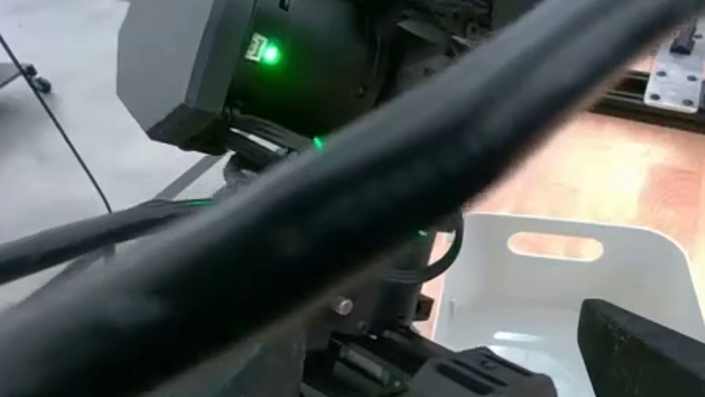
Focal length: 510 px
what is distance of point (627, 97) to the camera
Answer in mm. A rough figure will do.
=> 511 mm
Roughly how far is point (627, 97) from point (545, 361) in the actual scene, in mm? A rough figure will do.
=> 333 mm
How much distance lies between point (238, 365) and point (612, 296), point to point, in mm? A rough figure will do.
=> 305 mm
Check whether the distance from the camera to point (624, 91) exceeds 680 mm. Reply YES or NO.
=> NO
